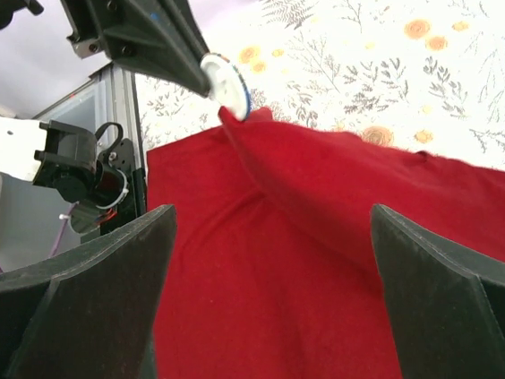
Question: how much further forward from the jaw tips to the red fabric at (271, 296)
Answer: ~63 millimetres.

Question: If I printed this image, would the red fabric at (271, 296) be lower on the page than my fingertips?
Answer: Yes.

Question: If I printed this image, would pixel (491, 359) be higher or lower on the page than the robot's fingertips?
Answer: Lower.

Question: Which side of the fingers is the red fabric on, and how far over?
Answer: Left by 3 millimetres.

